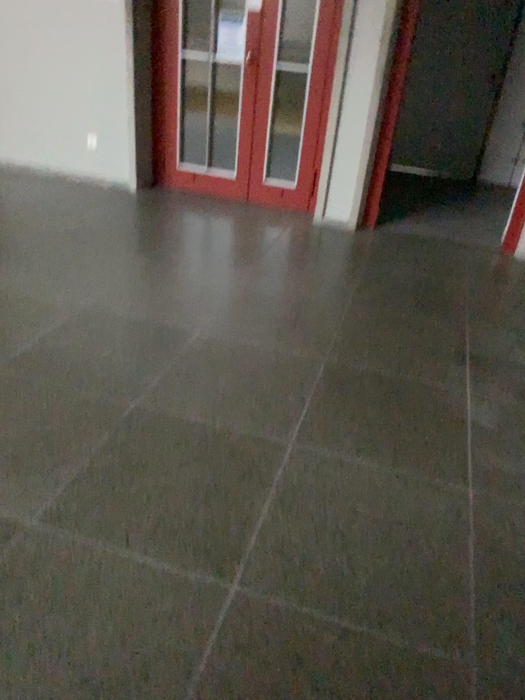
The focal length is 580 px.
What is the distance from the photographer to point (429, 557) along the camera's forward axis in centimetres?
181

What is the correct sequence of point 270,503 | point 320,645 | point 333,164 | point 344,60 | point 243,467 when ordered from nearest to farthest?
1. point 320,645
2. point 270,503
3. point 243,467
4. point 344,60
5. point 333,164

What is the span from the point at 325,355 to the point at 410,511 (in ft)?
3.30

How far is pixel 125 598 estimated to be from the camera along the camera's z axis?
5.24ft

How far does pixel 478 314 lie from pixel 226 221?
6.64 feet

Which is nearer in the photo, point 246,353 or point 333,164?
point 246,353

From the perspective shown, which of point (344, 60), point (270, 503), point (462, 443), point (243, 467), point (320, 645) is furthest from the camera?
point (344, 60)

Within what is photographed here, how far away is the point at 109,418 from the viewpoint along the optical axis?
226 cm

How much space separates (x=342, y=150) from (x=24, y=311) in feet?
8.69

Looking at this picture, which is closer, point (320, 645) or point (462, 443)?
point (320, 645)

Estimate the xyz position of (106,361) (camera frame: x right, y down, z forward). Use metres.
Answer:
(-0.70, 0.08, 2.61)

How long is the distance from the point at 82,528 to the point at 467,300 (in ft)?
8.72

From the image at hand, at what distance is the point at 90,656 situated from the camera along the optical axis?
1451mm

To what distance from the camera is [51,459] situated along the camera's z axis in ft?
6.71

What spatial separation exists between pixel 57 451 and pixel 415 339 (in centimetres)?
188

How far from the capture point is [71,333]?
9.13 ft

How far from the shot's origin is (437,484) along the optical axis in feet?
6.94

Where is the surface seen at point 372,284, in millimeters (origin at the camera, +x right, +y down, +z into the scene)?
(693, -364, 3619)

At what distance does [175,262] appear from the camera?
3.64m

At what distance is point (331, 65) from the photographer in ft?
14.0

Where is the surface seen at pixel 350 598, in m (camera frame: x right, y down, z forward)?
(0.26, 0.74, 1.66)

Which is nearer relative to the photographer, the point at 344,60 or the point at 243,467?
the point at 243,467

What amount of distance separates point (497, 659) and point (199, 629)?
0.80 metres
